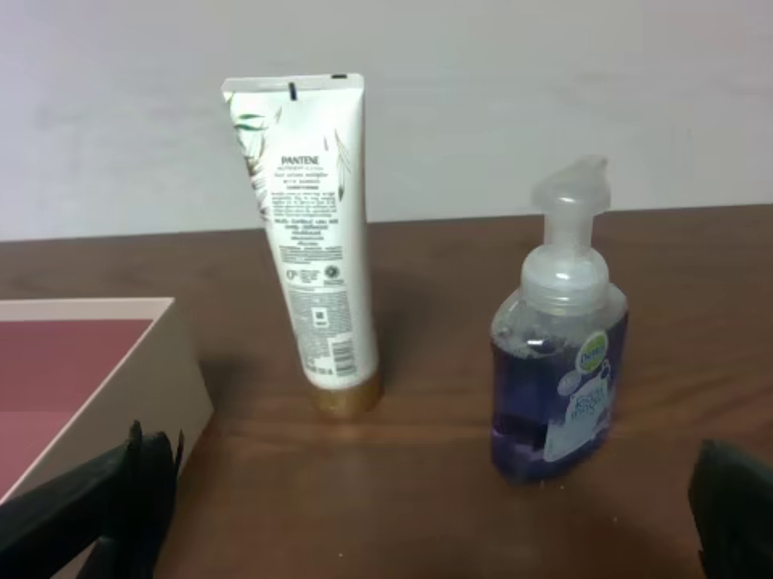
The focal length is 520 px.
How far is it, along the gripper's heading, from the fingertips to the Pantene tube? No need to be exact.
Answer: 199 millimetres.
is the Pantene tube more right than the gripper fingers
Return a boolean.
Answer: false
